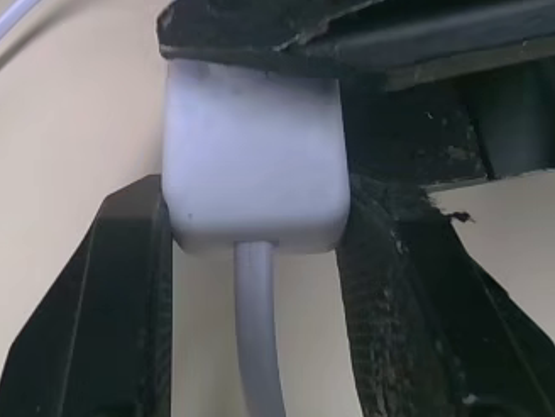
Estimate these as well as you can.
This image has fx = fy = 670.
> Which is nearer in depth, pixel [53, 60] or pixel [503, 26]? Reply in plain English.
The nearer one is pixel [503, 26].
> Which is nearer in depth, pixel [432, 177] or pixel [369, 290]? Reply in plain English.
The nearer one is pixel [369, 290].
> Which is nearer in depth, pixel [379, 305] or pixel [0, 138]? Reply in plain English.
The nearer one is pixel [379, 305].
> Estimate how far from the lens pixel [334, 99] is. I need it in millimetres. Reply in plain English.
It's about 82 mm away.
